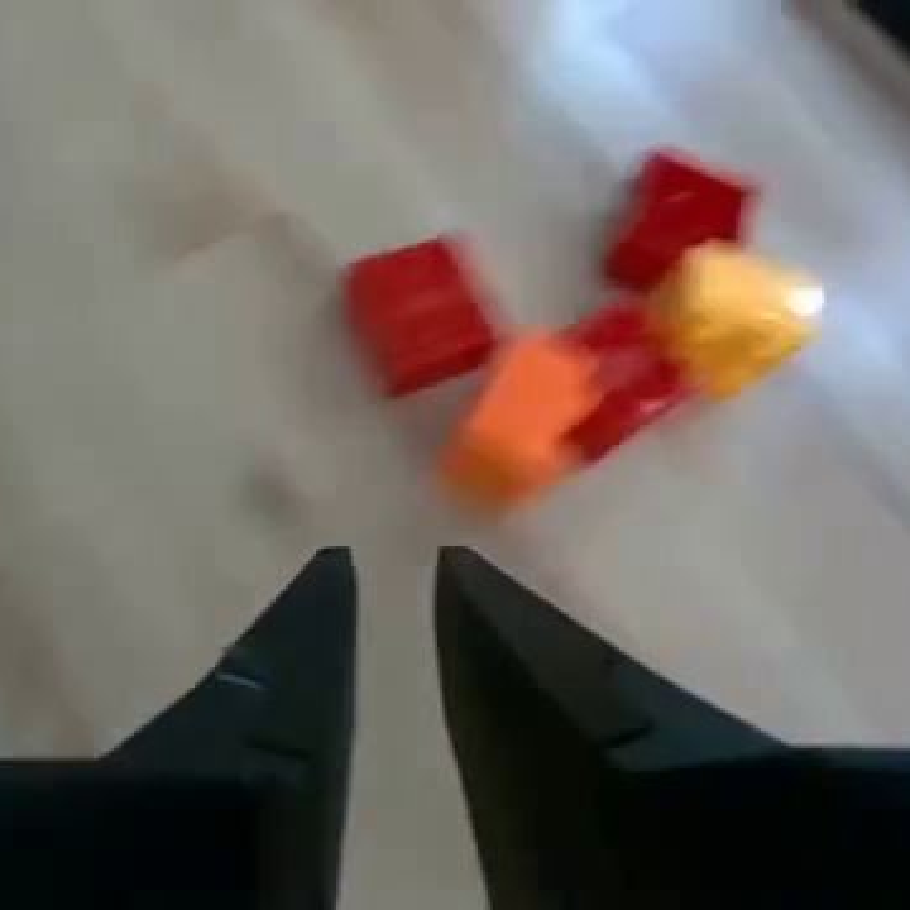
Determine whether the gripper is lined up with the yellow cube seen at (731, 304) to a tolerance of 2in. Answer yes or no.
No
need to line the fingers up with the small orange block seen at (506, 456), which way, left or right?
It's right for the small orange block seen at (506, 456).
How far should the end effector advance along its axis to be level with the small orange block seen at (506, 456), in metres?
0.071m forward.
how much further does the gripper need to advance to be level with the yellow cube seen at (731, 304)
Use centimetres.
Looks like 10.5cm.
